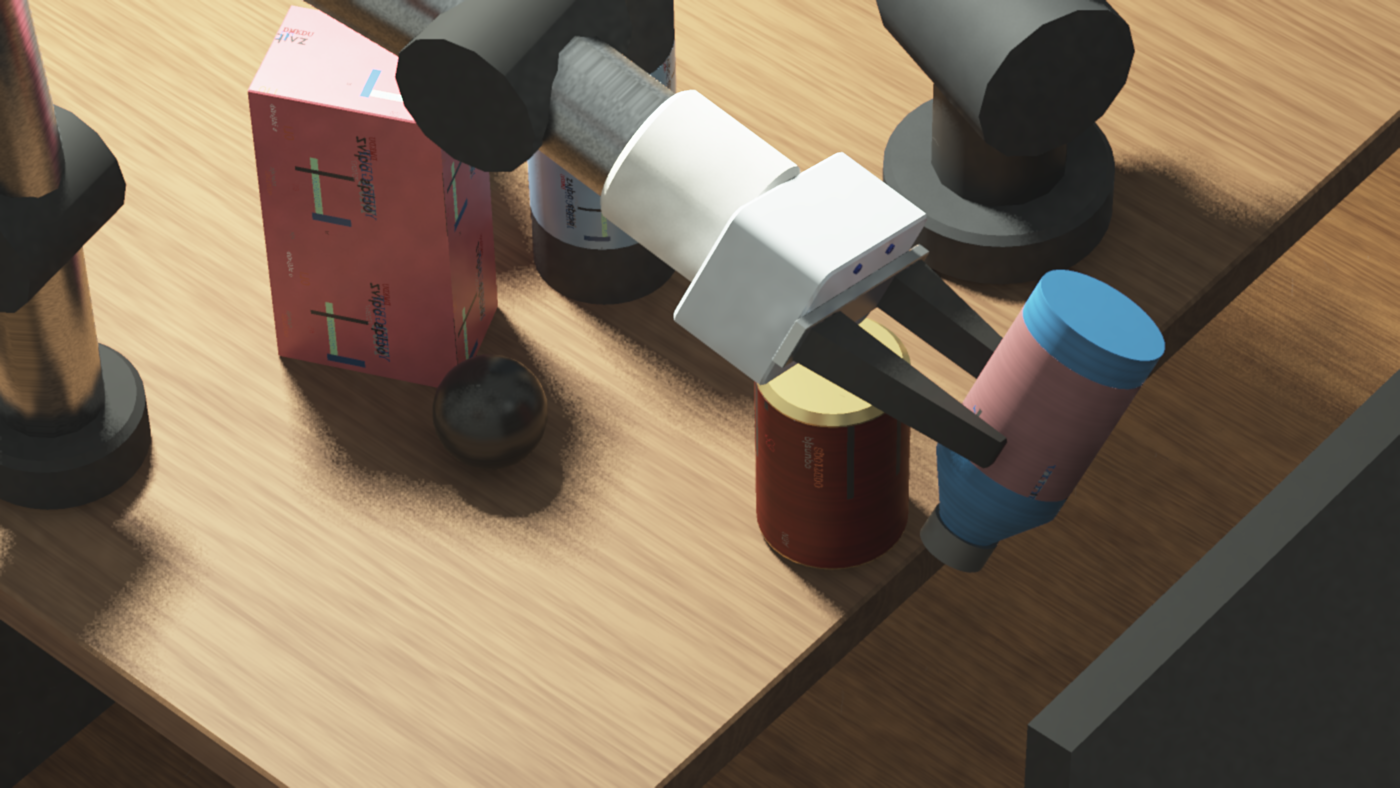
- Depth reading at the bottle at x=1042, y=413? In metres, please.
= 1.91
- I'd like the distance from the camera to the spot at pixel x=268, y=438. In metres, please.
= 2.38
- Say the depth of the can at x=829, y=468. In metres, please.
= 2.25
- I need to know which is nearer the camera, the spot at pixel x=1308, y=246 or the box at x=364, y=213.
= box at x=364, y=213
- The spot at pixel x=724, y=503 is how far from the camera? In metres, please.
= 2.34
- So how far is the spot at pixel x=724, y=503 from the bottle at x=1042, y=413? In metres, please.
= 0.45
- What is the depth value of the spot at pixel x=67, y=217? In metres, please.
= 2.23
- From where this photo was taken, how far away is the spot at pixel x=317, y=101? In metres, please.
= 2.27
